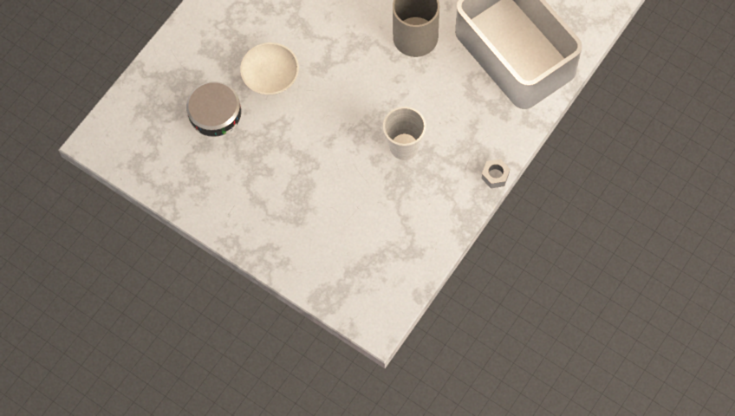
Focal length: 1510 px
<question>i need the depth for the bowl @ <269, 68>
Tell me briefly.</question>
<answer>Close to 2.45 meters.</answer>
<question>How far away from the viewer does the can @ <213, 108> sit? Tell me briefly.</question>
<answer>I'd say 2.39 meters.</answer>
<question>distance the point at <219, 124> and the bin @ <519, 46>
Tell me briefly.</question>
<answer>Approximately 0.50 meters.</answer>
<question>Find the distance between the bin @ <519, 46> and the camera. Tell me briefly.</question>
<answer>Maybe 2.46 meters.</answer>
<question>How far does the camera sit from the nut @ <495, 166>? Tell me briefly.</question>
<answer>The nut @ <495, 166> sits about 2.37 meters away.</answer>
